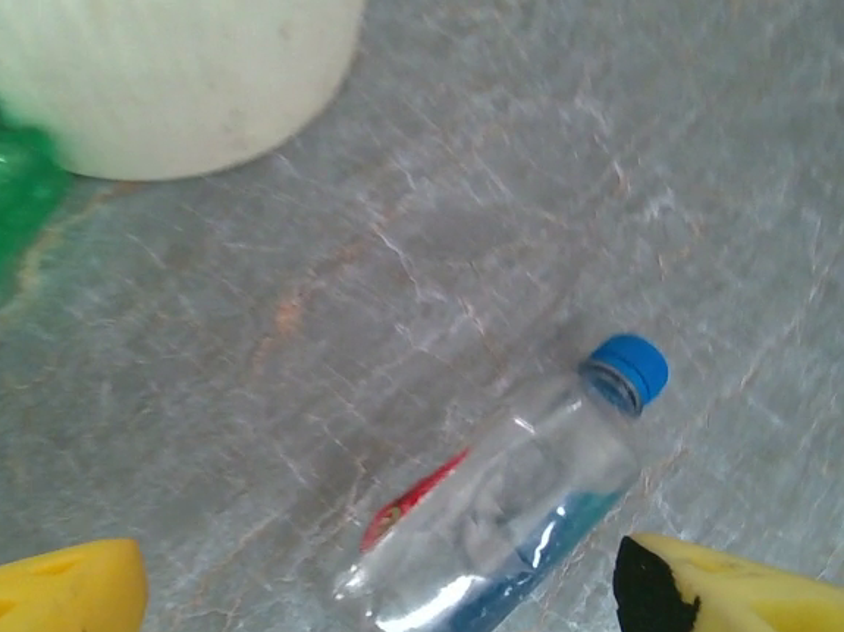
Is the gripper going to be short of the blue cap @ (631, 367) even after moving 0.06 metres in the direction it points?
Yes.
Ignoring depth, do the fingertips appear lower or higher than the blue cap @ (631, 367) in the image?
Lower.
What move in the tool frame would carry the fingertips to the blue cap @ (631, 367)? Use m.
0.102 metres to the right, 0.032 metres down and 0.135 metres forward.
